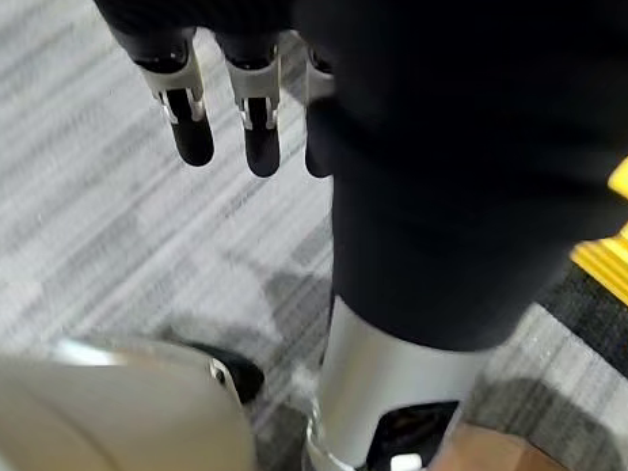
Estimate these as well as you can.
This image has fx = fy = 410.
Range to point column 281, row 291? 554 millimetres
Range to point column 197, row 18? 87 millimetres
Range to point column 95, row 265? 540 millimetres
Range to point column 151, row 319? 522 millimetres
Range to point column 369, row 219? 75 millimetres
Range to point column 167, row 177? 592 millimetres
